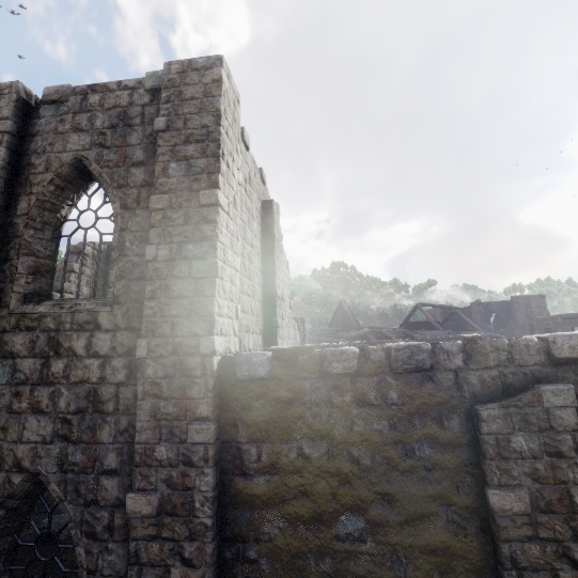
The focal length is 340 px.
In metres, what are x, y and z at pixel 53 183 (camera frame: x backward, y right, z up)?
(-7.16, -4.96, 2.25)

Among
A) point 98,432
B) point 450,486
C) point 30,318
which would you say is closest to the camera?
point 450,486

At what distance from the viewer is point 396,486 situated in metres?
5.31

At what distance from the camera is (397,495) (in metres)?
5.29

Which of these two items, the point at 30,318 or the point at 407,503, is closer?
the point at 407,503

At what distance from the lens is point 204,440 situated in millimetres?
5483

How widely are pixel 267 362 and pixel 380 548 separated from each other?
3140 millimetres

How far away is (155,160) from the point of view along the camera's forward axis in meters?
6.89

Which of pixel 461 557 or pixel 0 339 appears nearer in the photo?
pixel 461 557

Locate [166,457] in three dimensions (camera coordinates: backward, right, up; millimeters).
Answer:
(-5543, -1924, -2624)

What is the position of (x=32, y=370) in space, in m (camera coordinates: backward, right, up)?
(-6.43, -4.70, -1.47)

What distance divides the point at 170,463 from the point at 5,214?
6.09m

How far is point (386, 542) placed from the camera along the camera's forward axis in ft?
17.1

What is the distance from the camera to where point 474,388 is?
538 centimetres

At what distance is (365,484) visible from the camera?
5.37 m

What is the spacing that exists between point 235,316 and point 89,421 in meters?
3.06

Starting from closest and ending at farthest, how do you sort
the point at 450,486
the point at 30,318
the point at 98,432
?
1. the point at 450,486
2. the point at 98,432
3. the point at 30,318

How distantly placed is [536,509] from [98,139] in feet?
32.6

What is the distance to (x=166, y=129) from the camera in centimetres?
658

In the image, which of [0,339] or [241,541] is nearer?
[241,541]

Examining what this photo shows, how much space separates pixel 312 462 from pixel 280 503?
2.60 feet

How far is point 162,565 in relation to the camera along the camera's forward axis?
5295 millimetres

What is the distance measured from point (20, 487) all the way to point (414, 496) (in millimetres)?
6492
